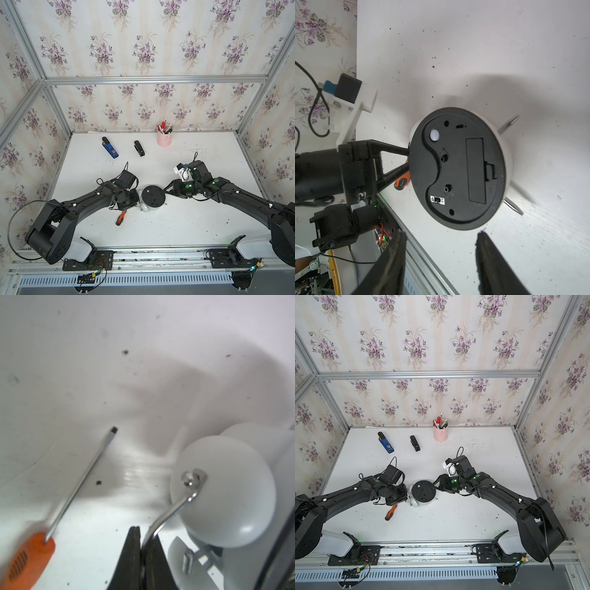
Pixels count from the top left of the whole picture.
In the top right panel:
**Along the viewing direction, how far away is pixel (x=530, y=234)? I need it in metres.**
approx. 0.176 m

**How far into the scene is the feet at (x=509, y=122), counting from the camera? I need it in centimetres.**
approx. 18.4 cm

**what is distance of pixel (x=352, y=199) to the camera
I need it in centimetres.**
approx. 17.7 cm

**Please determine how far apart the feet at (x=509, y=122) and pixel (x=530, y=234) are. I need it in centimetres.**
approx. 11.3 cm

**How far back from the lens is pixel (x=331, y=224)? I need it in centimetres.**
approx. 37.1 cm

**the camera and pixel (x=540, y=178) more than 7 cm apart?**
yep

